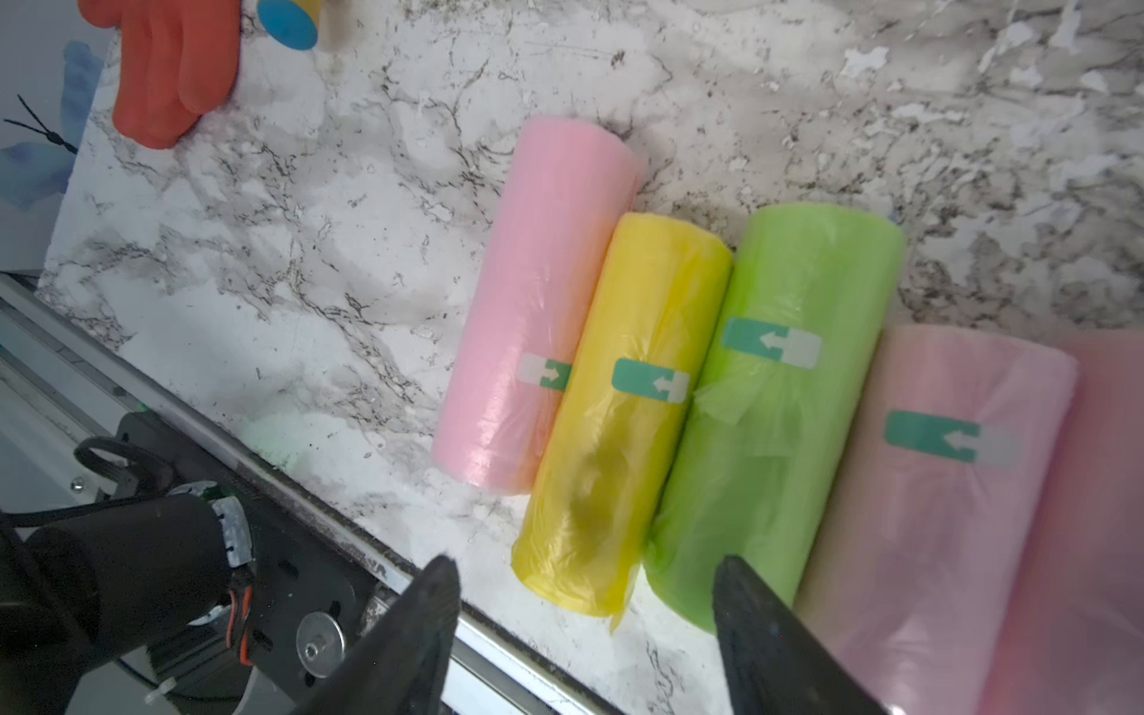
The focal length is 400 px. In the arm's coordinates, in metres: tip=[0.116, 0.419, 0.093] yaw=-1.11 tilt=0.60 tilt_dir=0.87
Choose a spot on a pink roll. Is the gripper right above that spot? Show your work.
Pink roll: pixel (574, 177)
Going straight down, the gripper lands at: (609, 529)
Gap right in the image ≈ -0.013 m
Gap up in the image ≈ 0.115 m
Image right, in the arm's axes = (cos(yaw), sin(yaw)) = (cos(-1.11), sin(-1.11)) = (0.445, -0.896)
Image up, in the arm's axes = (-sin(yaw), cos(yaw)) = (0.896, 0.445)
Move = gap right × image right + gap up × image up = -0.013 × (0.445, -0.896) + 0.115 × (0.896, 0.445) = (0.097, 0.063) m
New position = tip + move = (0.116, 0.419) + (0.097, 0.063) = (0.213, 0.482) m
Length of the move = √(0.097² + 0.063²) = 0.116 m
Lined up (within 0.02 m)? 0.116 ≥ 0.02, so no
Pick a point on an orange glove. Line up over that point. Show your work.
Orange glove: pixel (180, 36)
Going straight down, the gripper lands at: (609, 529)
Gap right in the image ≈ -0.261 m
Gap up in the image ≈ 0.235 m
Image right, in the arm's axes = (cos(yaw), sin(yaw)) = (cos(-1.11), sin(-1.11)) = (0.445, -0.896)
Image up, in the arm's axes = (-sin(yaw), cos(yaw)) = (0.896, 0.445)
Move = gap right × image right + gap up × image up = -0.261 × (0.445, -0.896) + 0.235 × (0.896, 0.445) = (0.094, 0.338) m
New position = tip + move = (0.116, 0.419) + (0.094, 0.338) = (0.210, 0.757) m
Length of the move = √(0.094² + 0.338²) = 0.351 m
Lined up before moving (within 0.02 m)? 0.351 ≥ 0.02, so no
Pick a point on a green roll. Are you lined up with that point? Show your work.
Green roll: pixel (820, 257)
Going straight down, the gripper lands at: (609, 529)
Gap right in the image ≈ 0.064 m
Gap up in the image ≈ 0.080 m
Image right, in the arm's axes = (cos(yaw), sin(yaw)) = (cos(-1.11), sin(-1.11)) = (0.445, -0.896)
Image up, in the arm's axes = (-sin(yaw), cos(yaw)) = (0.896, 0.445)
Move = gap right × image right + gap up × image up = 0.064 × (0.445, -0.896) + 0.080 × (0.896, 0.445) = (0.100, -0.022) m
New position = tip + move = (0.116, 0.419) + (0.100, -0.022) = (0.216, 0.397) m
Length of the move = √(0.100² + (-0.022)²) = 0.102 m
Lined up (within 0.02 m)? 0.102 ≥ 0.02, so no
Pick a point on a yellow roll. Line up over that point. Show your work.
Yellow roll: pixel (661, 286)
Going straight down, the gripper lands at: (609, 529)
Gap right in the image ≈ 0.018 m
Gap up in the image ≈ 0.074 m
Image right, in the arm's axes = (cos(yaw), sin(yaw)) = (cos(-1.11), sin(-1.11)) = (0.445, -0.896)
Image up, in the arm's axes = (-sin(yaw), cos(yaw)) = (0.896, 0.445)
Move = gap right × image right + gap up × image up = 0.018 × (0.445, -0.896) + 0.074 × (0.896, 0.445) = (0.074, 0.017) m
New position = tip + move = (0.116, 0.419) + (0.074, 0.017) = (0.190, 0.436) m
Length of the move = √(0.074² + 0.017²) = 0.076 m
Lined up before moving (within 0.02 m)? 0.076 ≥ 0.02, so no
